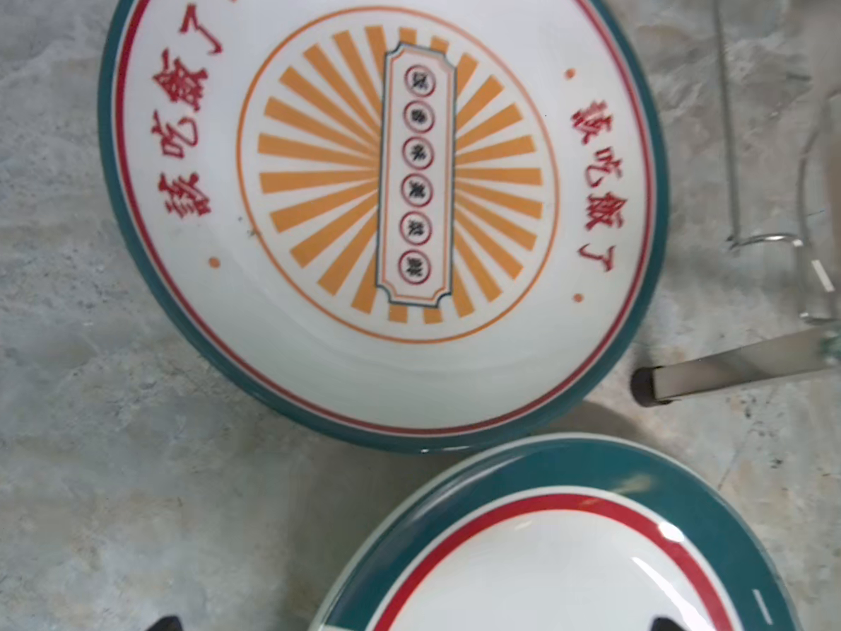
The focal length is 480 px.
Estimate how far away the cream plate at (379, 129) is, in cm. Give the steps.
Real span ≈ 19.4 cm
Opposite edges: (110, 190), (667, 190)
Apparent span = 667 - 110 = 557 px
Distance from the camera = focal length * real span / apparent span = 480 * 19.4 / 557 = 16.7 cm
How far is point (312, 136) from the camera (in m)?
0.17
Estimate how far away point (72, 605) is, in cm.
14.2
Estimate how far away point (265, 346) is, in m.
0.15
